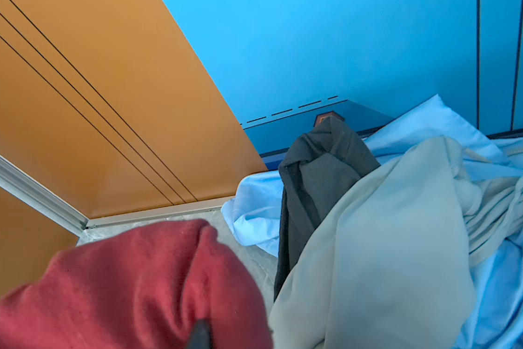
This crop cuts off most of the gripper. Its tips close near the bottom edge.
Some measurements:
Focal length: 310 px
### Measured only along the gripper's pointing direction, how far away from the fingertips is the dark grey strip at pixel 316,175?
About 272 millimeters, forward only.

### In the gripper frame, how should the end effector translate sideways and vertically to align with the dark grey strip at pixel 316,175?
Move 121 millimeters right and 107 millimeters down.

